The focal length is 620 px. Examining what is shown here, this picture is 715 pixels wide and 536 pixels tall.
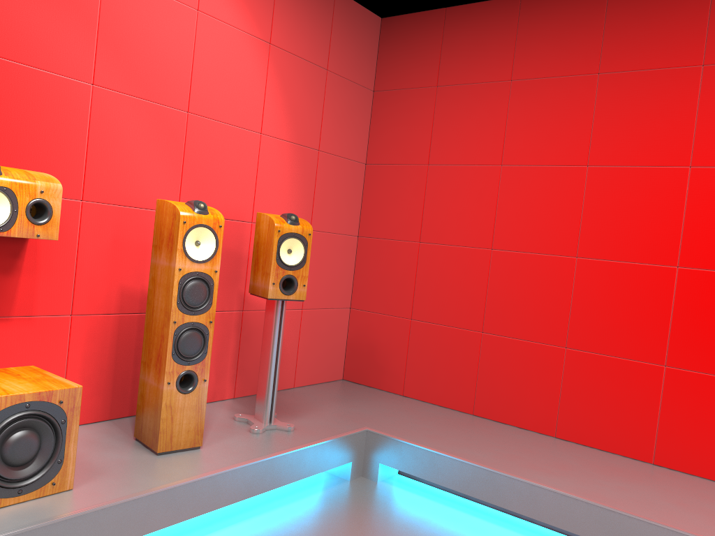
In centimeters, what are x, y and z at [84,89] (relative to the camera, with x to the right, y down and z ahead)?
(-116, -76, 263)

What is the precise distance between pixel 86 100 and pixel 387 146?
2.03m

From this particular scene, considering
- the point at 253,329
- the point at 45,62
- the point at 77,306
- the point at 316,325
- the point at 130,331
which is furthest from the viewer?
the point at 316,325

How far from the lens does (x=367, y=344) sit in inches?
165

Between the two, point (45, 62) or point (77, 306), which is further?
point (77, 306)

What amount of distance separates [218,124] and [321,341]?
158 cm

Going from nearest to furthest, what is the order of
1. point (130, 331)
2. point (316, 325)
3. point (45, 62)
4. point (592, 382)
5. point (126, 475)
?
1. point (126, 475)
2. point (45, 62)
3. point (130, 331)
4. point (592, 382)
5. point (316, 325)

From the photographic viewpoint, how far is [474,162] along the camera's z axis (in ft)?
12.4

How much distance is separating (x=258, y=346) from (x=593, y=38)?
2536 mm

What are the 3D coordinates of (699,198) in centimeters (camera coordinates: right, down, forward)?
(168, -34, 304)

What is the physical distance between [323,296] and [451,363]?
0.93 meters

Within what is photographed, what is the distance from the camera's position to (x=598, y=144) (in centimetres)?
333

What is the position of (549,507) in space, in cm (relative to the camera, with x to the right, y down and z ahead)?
(81, 101, 262)

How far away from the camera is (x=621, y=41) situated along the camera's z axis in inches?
129

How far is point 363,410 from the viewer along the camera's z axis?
140 inches

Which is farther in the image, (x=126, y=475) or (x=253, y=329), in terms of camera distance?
(x=253, y=329)

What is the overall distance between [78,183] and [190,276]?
2.16 feet

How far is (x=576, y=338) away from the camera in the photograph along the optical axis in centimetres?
336

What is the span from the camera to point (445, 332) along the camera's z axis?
3.84 m

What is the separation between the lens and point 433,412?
367 cm

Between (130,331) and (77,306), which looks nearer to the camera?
(77,306)

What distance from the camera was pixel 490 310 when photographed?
3.67 m

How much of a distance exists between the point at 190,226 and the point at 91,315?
0.69 meters
